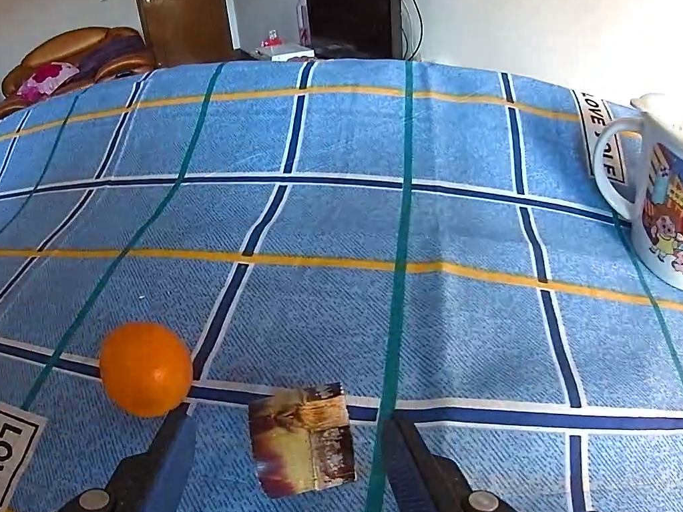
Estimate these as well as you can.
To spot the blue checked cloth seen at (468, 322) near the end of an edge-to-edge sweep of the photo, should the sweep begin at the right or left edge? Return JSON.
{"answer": "left"}
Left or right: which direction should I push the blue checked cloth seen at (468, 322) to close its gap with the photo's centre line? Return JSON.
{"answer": "left"}
